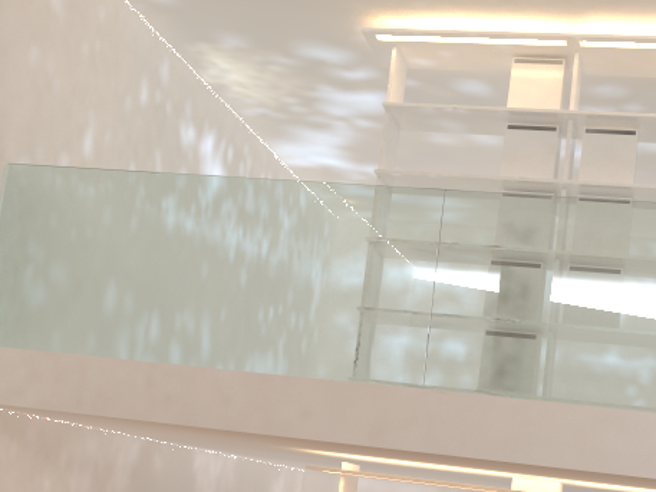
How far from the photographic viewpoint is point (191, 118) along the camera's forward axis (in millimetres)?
7208

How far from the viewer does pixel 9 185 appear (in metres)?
5.23

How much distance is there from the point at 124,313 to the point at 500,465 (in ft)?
5.13

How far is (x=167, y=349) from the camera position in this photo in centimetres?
490

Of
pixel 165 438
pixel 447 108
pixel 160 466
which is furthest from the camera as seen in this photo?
pixel 160 466

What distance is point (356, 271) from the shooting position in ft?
15.7

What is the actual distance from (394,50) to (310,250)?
5.47 feet

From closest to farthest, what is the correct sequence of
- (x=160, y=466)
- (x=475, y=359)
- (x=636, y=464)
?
(x=636, y=464), (x=475, y=359), (x=160, y=466)

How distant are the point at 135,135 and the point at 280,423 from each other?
237 centimetres

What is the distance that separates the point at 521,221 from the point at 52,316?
1.88m

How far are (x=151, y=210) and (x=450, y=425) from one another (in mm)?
1487

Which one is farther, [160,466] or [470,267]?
[160,466]

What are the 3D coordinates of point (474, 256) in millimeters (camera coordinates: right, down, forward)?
(540, 37, 4692)

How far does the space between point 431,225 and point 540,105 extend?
57.8 inches

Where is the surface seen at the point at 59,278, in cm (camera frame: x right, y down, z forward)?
(-107, 13, 508)

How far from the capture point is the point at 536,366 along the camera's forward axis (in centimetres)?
455

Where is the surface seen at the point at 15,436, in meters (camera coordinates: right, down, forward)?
(-1.35, 0.82, 5.48)

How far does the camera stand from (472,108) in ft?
19.4

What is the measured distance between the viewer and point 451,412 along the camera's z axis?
4.48m

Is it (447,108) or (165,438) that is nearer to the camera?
(447,108)

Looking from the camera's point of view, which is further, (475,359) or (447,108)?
(447,108)

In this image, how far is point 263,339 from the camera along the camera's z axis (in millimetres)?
4817

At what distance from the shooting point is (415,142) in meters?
8.03
